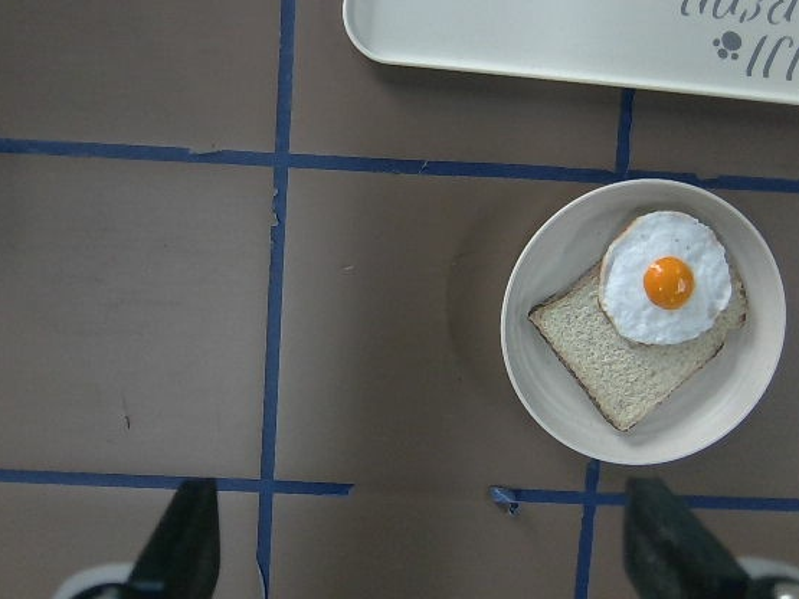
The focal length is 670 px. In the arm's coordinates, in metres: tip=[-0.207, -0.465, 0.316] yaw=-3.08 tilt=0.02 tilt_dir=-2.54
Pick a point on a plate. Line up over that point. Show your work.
Plate: pixel (723, 390)
Where the gripper would land: (373, 292)
Gap right in the image: about 0.250 m
Gap up in the image: about -0.072 m
Image right, in the arm's axes = (cos(yaw), sin(yaw)) = (cos(-3.08), sin(-3.08)) = (-0.998, -0.062)
Image up, in the arm's axes = (-sin(yaw), cos(yaw)) = (0.062, -0.998)
Move = gap right * image right + gap up * image up = 0.250 * (-0.998, -0.062) + (-0.072) * (0.062, -0.998) = (-0.254, 0.056) m
Target = tip + move = (-0.207, -0.465) + (-0.254, 0.056) = (-0.461, -0.409) m
Length of the move = sqrt((-0.254)^2 + 0.056^2) = 0.260 m
Lined up already (within 0.02 m)? 0.260 >= 0.02, so no
